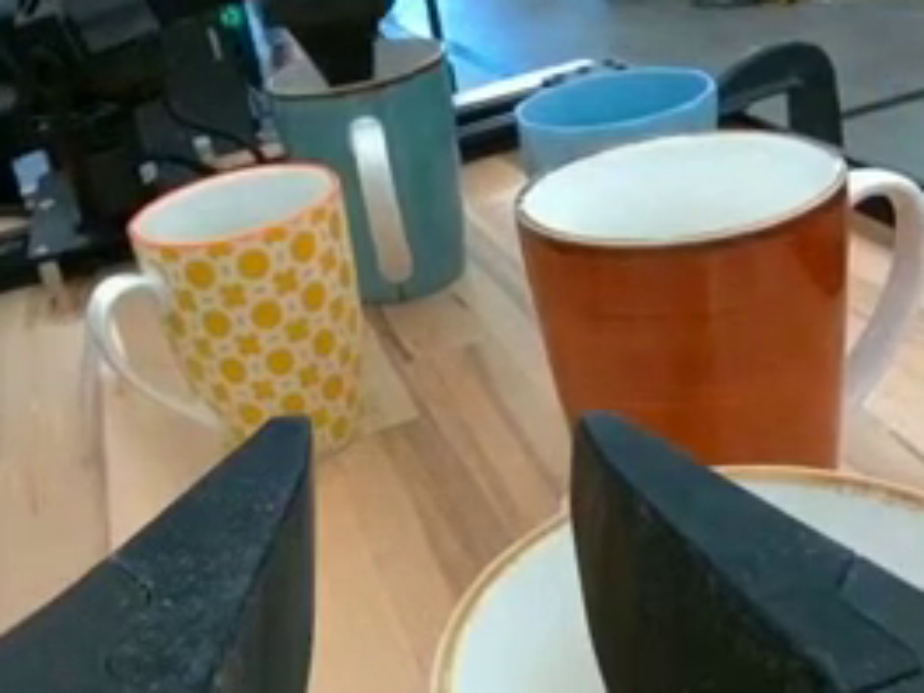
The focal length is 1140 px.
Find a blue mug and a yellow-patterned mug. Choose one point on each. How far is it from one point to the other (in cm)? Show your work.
Blue mug: at (656, 110), depth ≈ 50.8 cm
Yellow-patterned mug: at (243, 274), depth ≈ 42.1 cm
Gap across the image ≈ 19.0 cm
Depth gap = 50.8 - 42.1 = 8.7 cm
Straight-line distance = √(gap across the image² + depth gap²) = √(19.0² + 8.7²) = 20.9 cm
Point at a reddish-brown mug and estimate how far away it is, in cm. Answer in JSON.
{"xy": [680, 225], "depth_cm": 30.9}
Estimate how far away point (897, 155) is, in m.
2.731
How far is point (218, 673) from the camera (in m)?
0.061
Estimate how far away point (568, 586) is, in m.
0.185
